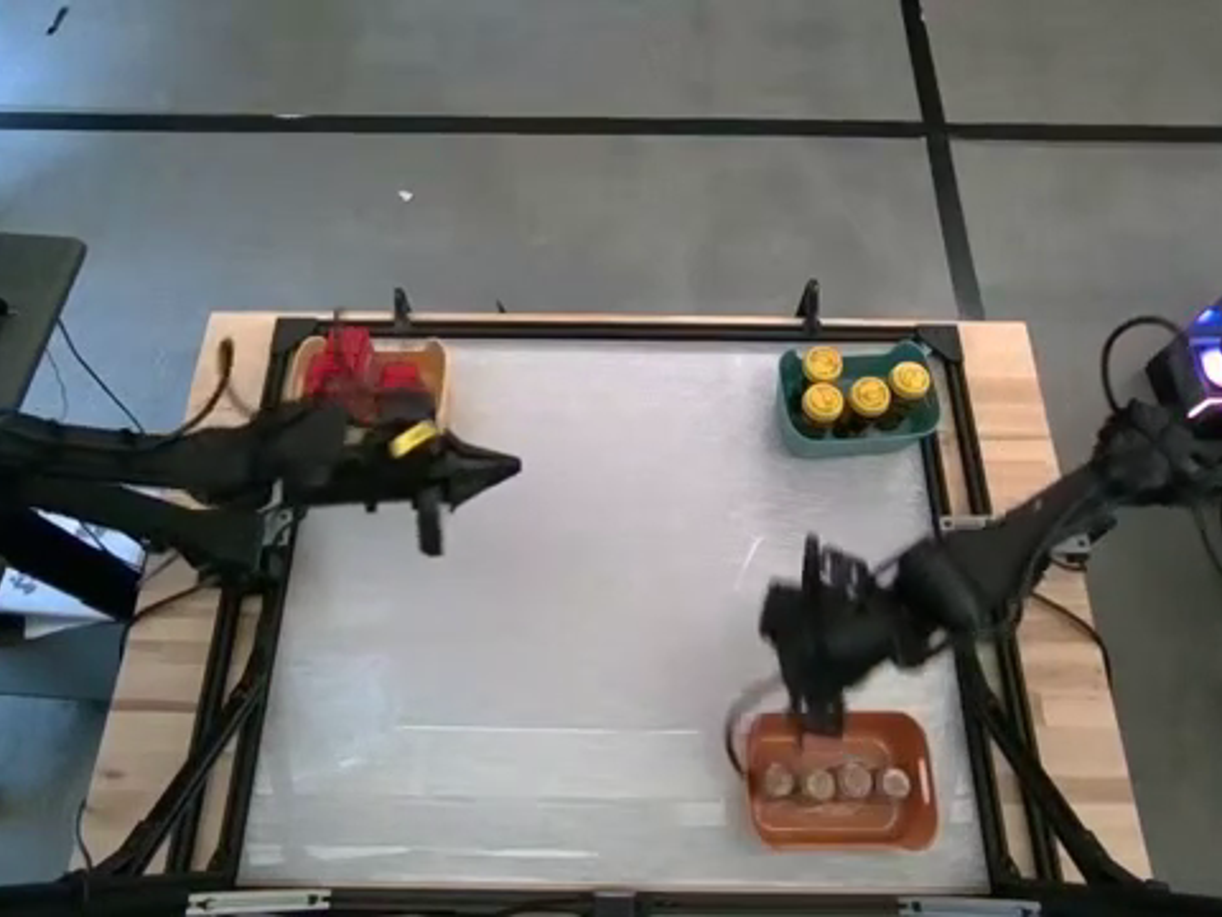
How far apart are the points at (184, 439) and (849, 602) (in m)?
0.609
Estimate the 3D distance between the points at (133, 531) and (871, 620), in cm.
73.0
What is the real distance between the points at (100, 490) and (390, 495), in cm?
32.1
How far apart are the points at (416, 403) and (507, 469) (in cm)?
11.3
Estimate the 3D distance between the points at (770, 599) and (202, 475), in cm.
51.5
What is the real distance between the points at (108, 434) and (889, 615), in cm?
67.4
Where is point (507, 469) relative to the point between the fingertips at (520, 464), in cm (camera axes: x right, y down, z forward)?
-1.1, 0.5, -1.0
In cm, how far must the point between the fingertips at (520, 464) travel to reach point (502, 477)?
2.1
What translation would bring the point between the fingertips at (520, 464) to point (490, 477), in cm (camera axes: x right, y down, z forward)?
-2.7, 1.2, -1.4
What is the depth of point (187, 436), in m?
0.717
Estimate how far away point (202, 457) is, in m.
0.710
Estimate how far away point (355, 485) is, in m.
0.719
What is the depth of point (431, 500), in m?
0.680
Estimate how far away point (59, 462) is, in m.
0.687
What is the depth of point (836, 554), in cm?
80.1
